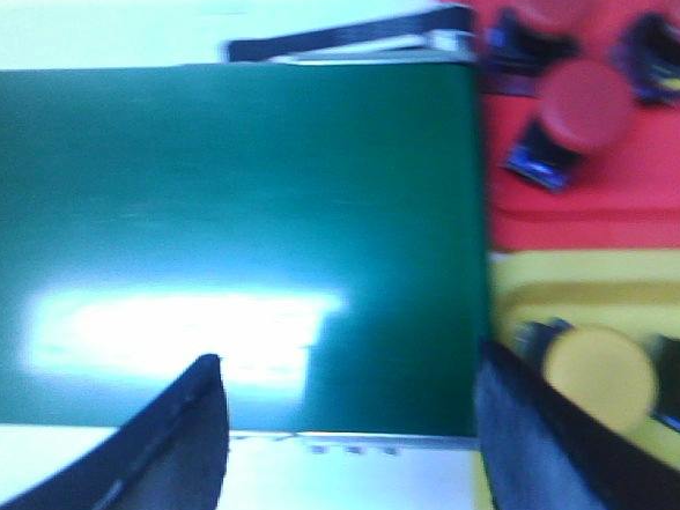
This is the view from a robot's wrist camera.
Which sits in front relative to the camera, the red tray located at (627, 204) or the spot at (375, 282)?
The spot at (375, 282)
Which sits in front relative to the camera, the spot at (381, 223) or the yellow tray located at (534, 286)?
The spot at (381, 223)
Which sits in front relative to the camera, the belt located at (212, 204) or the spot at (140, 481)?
The spot at (140, 481)
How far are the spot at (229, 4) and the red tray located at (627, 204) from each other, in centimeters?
Approx. 24.6 cm
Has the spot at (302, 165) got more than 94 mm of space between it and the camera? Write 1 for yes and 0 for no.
1
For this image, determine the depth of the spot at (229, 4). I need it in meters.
Approx. 0.327 m
